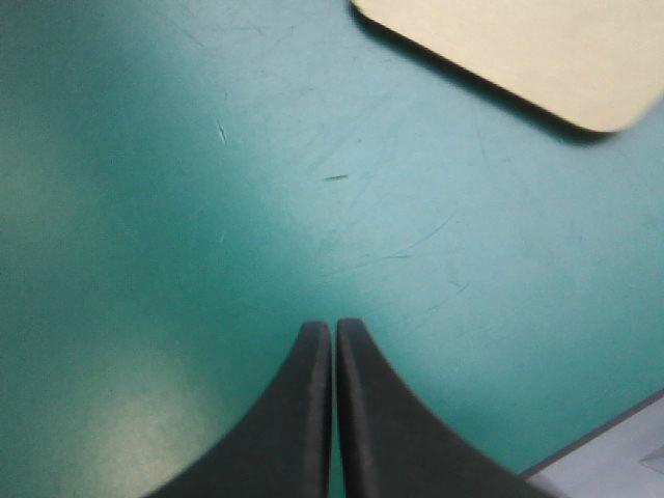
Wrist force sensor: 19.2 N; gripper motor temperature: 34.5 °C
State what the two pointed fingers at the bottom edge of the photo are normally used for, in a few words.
Gripping and picking up objects

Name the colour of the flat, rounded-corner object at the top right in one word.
Beige

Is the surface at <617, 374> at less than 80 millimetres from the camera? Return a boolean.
False

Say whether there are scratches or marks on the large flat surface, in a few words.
Yes, there are some.

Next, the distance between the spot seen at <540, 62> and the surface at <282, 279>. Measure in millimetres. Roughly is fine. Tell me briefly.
141 millimetres or so.

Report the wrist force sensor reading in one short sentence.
The wrist force sensor reads 19.2 N.

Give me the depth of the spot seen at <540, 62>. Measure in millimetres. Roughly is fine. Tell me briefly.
About 217 millimetres.

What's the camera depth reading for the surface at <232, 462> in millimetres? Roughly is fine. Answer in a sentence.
Its depth is about 66 millimetres.

